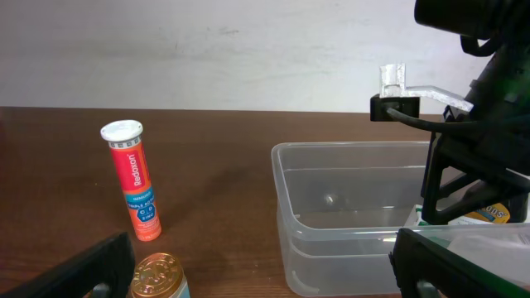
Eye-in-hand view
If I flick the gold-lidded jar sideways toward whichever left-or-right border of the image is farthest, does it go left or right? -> right
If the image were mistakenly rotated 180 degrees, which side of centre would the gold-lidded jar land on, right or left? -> right
